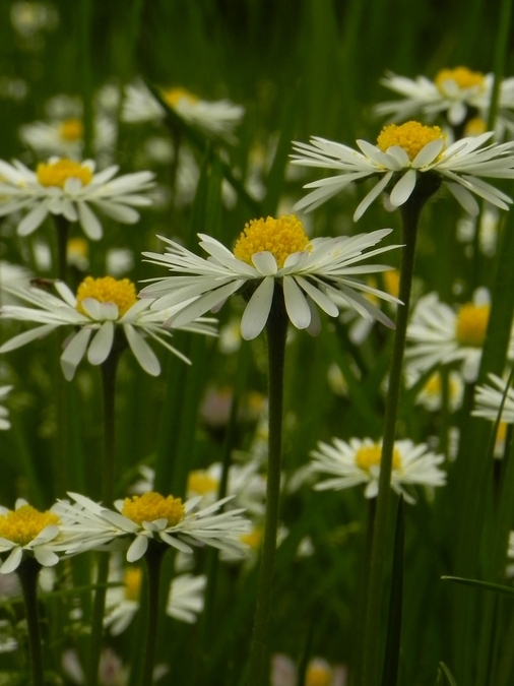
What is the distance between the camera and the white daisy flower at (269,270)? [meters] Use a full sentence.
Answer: Looking through the camera, the white daisy flower at (269,270) is about 0.160 m away.
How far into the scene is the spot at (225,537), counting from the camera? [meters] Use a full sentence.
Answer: The estimated depth of the spot at (225,537) from the camera is 0.169 m.
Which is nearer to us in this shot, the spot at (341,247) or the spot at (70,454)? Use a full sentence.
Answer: Depth-wise, of the spot at (341,247) and the spot at (70,454), the nearer is the spot at (341,247).
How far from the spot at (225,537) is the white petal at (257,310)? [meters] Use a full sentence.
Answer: The distance of the white petal at (257,310) from the spot at (225,537) is about 0.026 m.
